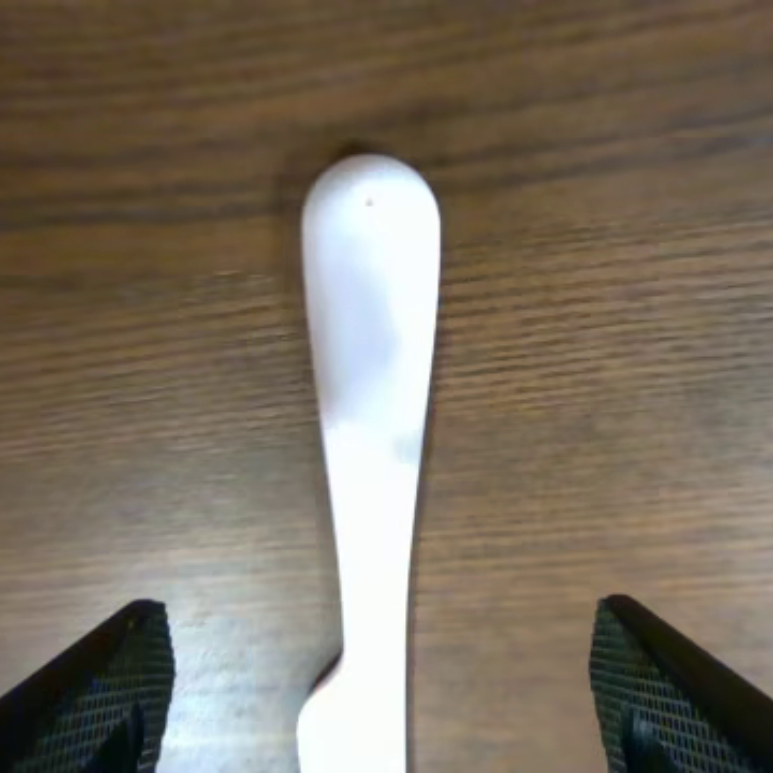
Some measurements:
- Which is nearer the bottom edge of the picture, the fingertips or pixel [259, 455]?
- The fingertips are closer to the bottom edge than pixel [259, 455].
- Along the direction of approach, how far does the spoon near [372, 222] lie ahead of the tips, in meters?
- The spoon near [372, 222] is 0.04 meters ahead.
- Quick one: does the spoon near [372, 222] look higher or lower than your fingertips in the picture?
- In the picture, the spoon near [372, 222] appears higher than the fingertips.
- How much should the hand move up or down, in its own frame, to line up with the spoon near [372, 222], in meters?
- The gripper should go 0.05 meters up.
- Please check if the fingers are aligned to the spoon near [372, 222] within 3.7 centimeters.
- No
